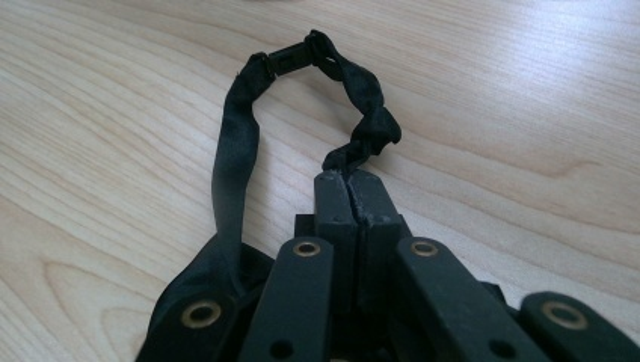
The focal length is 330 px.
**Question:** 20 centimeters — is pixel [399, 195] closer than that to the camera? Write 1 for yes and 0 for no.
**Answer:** 1

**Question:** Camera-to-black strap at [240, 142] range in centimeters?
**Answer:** It's about 12.9 centimeters away.

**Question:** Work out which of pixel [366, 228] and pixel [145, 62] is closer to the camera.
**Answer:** Pixel [366, 228] is nearer.

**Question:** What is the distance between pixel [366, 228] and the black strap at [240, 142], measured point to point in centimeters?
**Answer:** That's roughly 7.1 centimeters.

